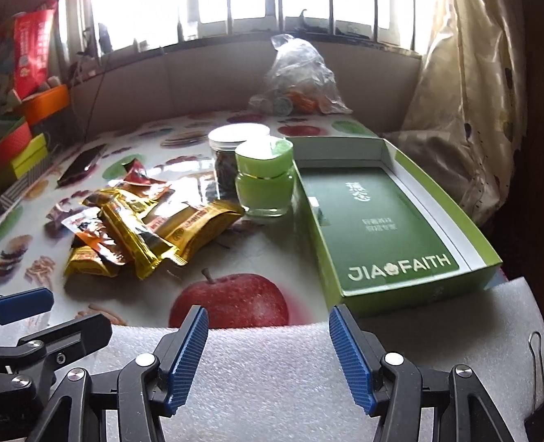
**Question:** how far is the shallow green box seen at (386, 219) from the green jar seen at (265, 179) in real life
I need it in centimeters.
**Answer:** 12.4 centimeters

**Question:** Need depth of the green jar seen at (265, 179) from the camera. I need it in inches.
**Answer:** 8.5 inches

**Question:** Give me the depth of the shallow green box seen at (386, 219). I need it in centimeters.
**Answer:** 23.1 centimeters

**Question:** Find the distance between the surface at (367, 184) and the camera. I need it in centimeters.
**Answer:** 28.6 centimeters

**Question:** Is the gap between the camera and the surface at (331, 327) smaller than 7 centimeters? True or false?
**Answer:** false

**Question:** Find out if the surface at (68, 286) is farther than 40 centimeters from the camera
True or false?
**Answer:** false

